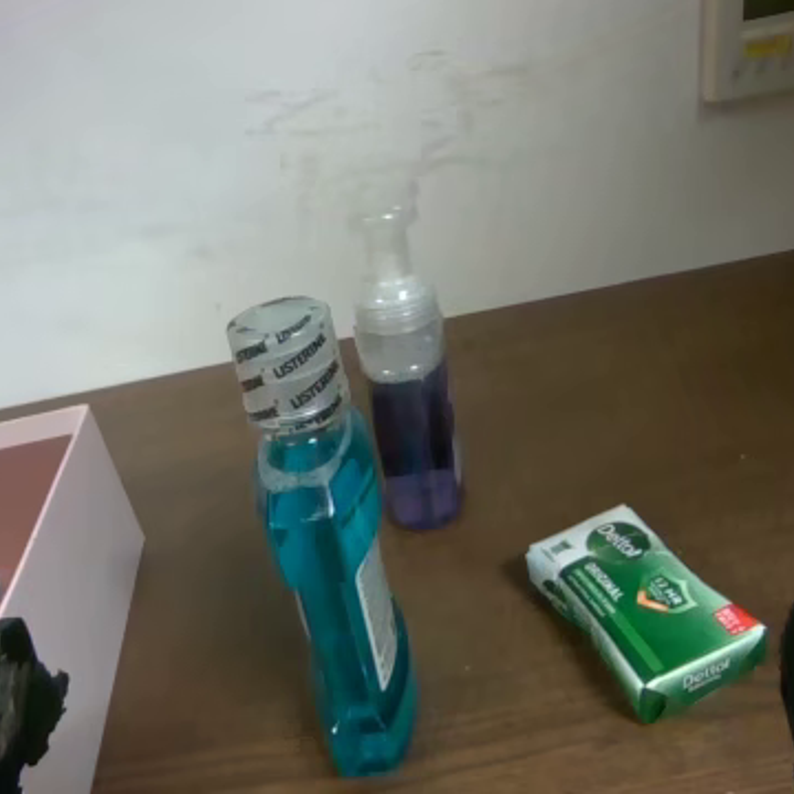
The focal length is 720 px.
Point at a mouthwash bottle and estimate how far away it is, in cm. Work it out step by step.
Pixel: (320, 497)
Edges: (273, 546), (379, 526)
Size in the image = √((379 - 273)² + (546 - 526)²) = 108 px
Physical size ≈ 3.4 cm
Depth = focal length · physical size / size in the image = 720 · 3.4 / 108 = 22.7 cm
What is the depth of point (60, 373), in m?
0.627
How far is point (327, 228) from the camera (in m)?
0.585
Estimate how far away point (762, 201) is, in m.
0.598
